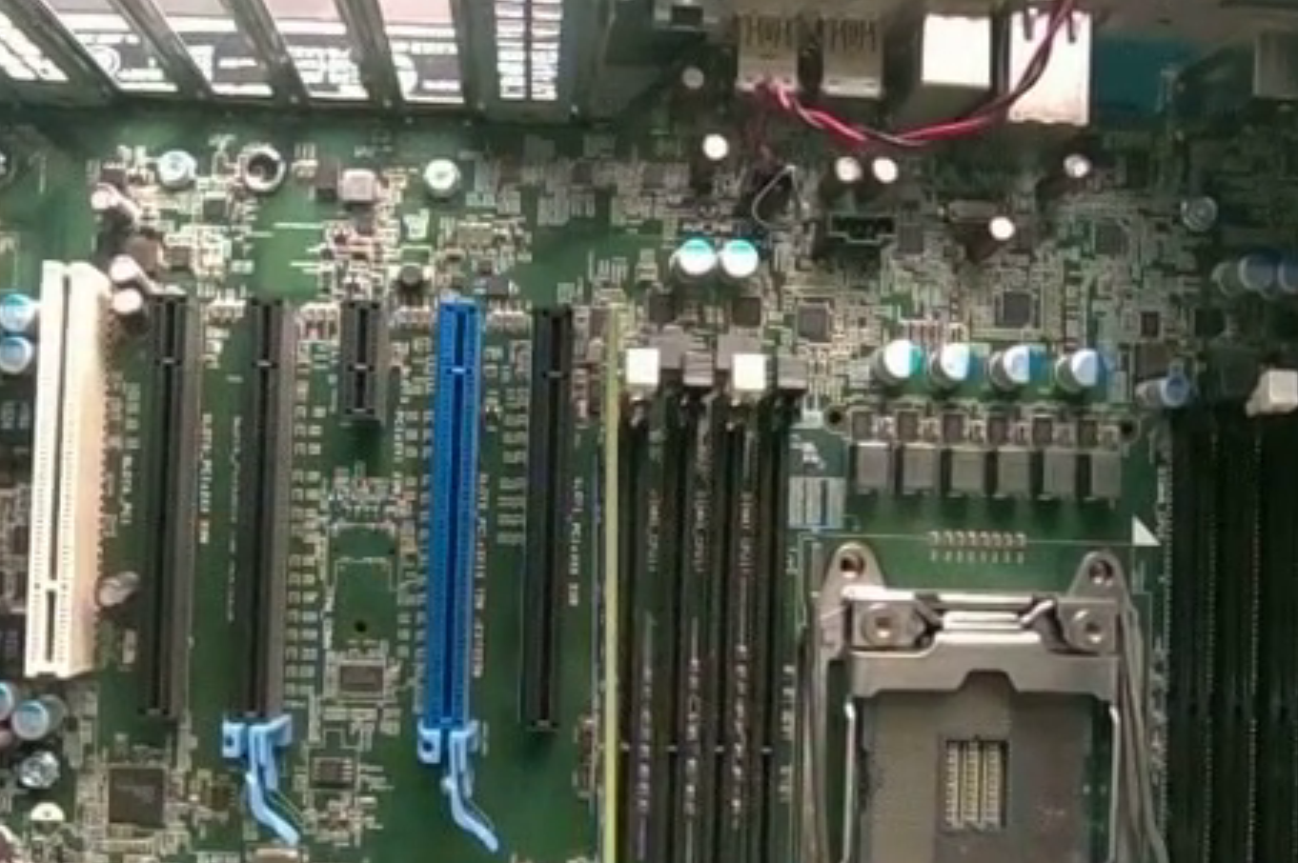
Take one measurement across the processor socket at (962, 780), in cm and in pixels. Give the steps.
Actual span ≈ 7.7 cm
Edge pixels: (804, 780), (1139, 780)
Span in the image = 1139 − 804 = 335 px
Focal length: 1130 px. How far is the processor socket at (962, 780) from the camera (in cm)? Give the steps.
Distance = focal length × actual span ÷ span in the image = 1130 × 7.7 ÷ 335 = 26.0 cm
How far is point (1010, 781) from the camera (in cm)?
24.8
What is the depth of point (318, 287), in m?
0.250
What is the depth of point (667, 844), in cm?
24.6
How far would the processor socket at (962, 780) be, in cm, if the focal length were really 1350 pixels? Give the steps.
Distance = focal length × actual span ÷ span in the image = 1350 × 7.7 ÷ 335 = 31.0 cm
